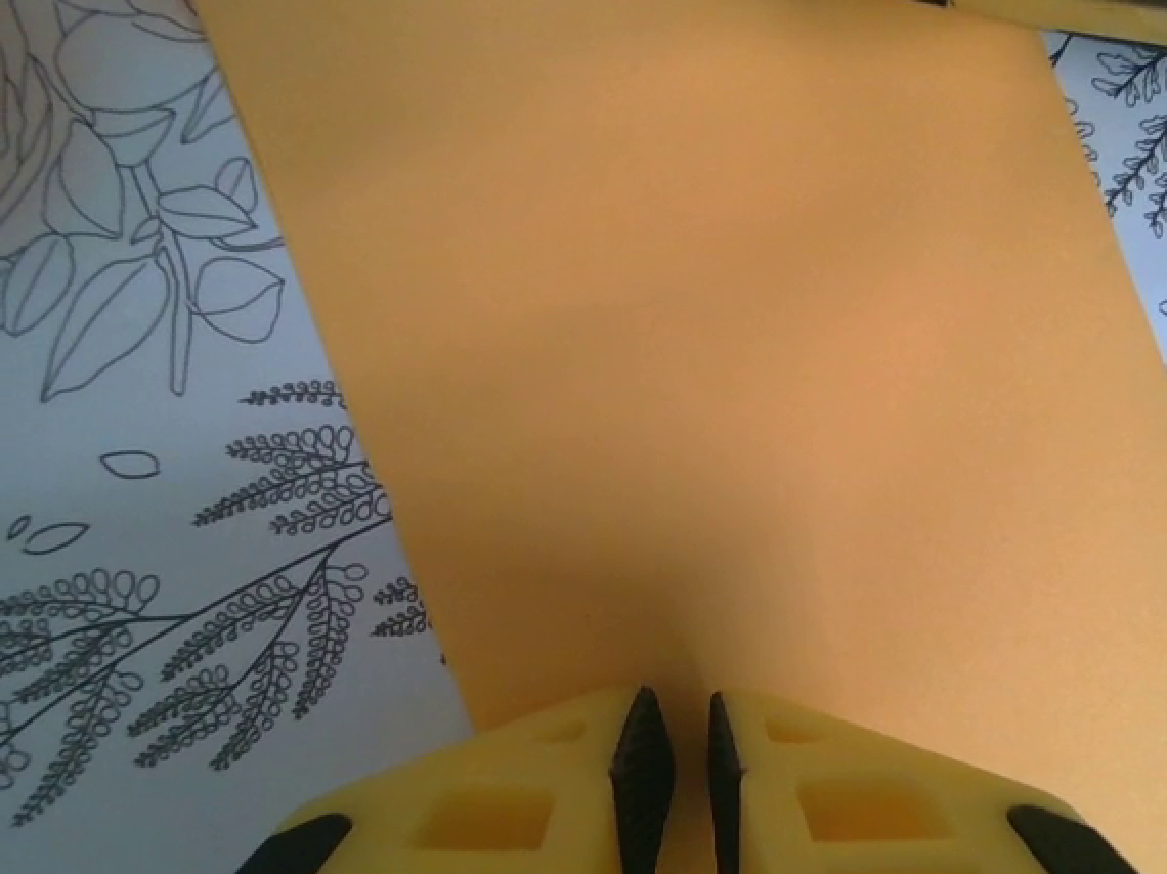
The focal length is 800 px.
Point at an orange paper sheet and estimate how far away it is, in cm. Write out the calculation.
Location: (738, 353)
Endpoints: (410, 560), (1133, 285)
Size in pixels = sqrt((1133 - 410)^2 + (560 - 285)^2) = 774 px
Real size: about 9.9 cm
Distance from the camera = focal length * real size / size in pixels = 800 * 9.9 / 774 = 10.2 cm
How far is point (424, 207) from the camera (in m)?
0.089
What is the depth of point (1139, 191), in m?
0.107
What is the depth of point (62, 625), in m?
0.082
